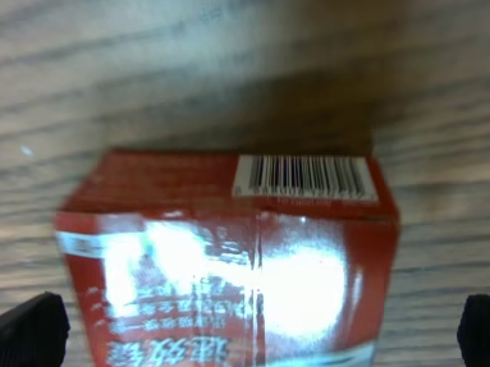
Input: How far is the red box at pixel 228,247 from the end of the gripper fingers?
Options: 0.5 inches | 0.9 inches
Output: 0.9 inches
